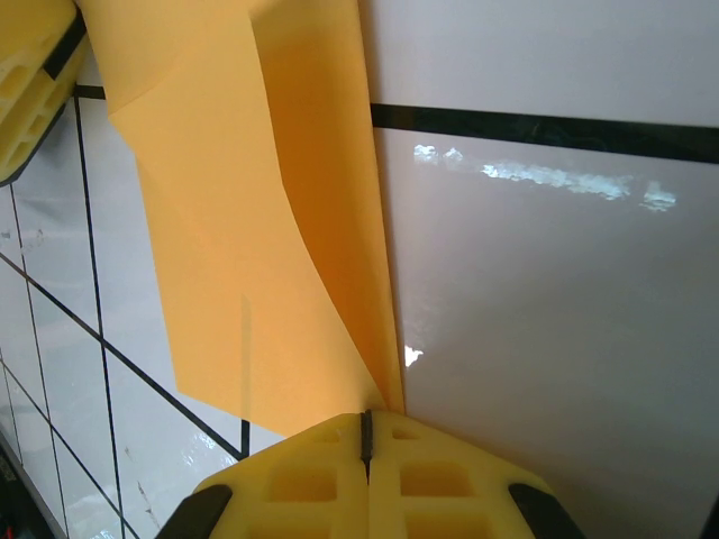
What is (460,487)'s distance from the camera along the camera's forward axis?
0.229ft

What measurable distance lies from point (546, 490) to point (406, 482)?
0.069ft

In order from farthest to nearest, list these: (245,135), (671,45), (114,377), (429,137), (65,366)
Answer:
(65,366), (114,377), (245,135), (429,137), (671,45)

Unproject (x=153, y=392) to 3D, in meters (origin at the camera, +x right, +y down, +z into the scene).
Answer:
(-0.077, 0.044, 0.166)

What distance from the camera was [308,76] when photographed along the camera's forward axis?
8.2 centimetres

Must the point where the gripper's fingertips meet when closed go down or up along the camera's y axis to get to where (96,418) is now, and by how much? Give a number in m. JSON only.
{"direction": "down", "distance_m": 0.037}

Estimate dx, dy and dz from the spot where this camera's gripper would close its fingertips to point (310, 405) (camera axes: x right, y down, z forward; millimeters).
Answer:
(-14, -3, 12)

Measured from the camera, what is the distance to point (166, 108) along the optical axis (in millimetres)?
115

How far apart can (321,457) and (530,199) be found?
51 mm

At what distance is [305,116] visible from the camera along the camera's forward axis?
0.085m

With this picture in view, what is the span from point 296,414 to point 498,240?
6.8 centimetres

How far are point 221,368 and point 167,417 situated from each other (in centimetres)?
5.1

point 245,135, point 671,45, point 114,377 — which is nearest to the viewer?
point 671,45

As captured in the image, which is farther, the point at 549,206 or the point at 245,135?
the point at 245,135

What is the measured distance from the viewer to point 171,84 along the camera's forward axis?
11.1 centimetres

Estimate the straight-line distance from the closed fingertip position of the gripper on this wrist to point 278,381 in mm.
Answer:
30

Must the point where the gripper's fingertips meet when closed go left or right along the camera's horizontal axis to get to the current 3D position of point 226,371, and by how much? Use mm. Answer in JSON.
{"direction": "left", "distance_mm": 40}

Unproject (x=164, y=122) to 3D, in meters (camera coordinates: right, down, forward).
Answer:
(-0.052, -0.040, 0.117)

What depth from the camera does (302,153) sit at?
8.7 cm

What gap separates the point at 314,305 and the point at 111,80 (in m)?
0.096

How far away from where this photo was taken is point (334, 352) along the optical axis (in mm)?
95

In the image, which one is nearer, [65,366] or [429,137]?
[429,137]

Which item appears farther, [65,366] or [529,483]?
[65,366]

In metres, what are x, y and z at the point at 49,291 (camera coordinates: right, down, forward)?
(-0.157, 0.009, 0.224)

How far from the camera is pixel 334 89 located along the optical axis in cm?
7.9

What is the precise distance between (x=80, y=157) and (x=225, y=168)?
0.320 feet

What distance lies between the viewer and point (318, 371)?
0.100 metres
